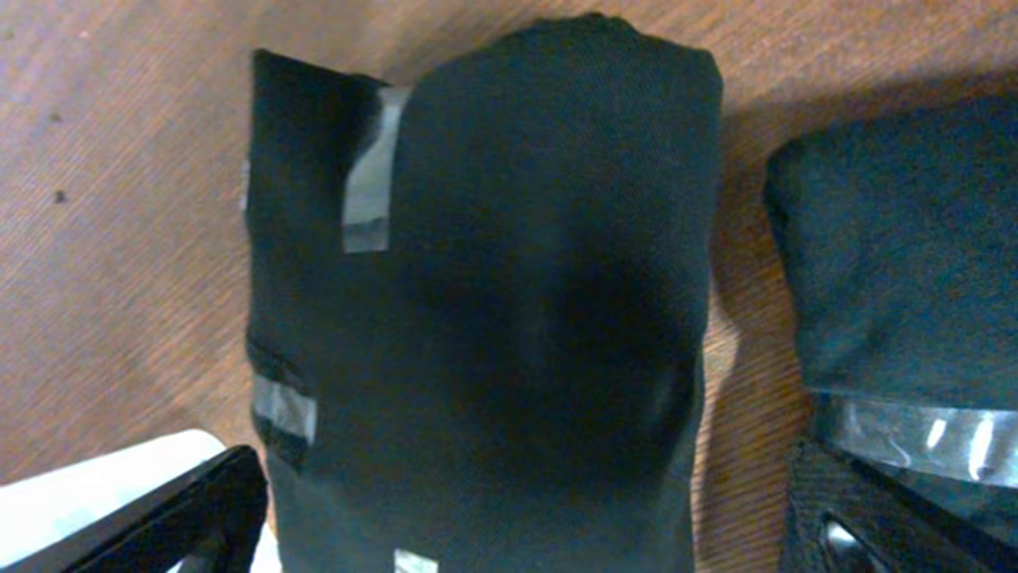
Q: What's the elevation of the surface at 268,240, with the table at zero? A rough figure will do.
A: 5cm.
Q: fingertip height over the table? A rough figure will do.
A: 8cm.
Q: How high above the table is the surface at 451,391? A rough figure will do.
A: 5cm.
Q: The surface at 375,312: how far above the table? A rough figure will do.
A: 5cm.
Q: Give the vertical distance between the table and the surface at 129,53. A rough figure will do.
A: 0cm.
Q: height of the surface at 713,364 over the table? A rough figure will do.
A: 0cm.
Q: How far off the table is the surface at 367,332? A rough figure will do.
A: 5cm.
